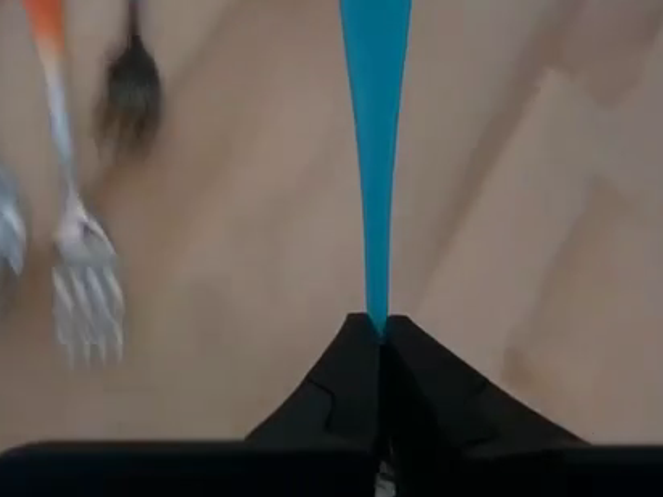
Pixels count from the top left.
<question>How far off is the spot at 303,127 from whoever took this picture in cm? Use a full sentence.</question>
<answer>The range from the camera to the spot at 303,127 is 22.7 cm.</answer>
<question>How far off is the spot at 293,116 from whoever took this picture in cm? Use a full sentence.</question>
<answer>The range from the camera to the spot at 293,116 is 22.7 cm.</answer>
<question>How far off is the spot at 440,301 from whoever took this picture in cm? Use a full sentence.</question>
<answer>The range from the camera to the spot at 440,301 is 22.8 cm.</answer>
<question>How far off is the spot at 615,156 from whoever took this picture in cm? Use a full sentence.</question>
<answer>The range from the camera to the spot at 615,156 is 26.4 cm.</answer>
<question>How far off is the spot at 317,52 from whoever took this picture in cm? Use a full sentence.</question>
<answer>The range from the camera to the spot at 317,52 is 23.5 cm.</answer>
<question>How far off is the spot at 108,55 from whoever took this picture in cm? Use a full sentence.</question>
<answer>The range from the camera to the spot at 108,55 is 21.3 cm.</answer>
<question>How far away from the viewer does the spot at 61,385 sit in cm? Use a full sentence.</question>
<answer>The spot at 61,385 is at a depth of 18.8 cm.</answer>
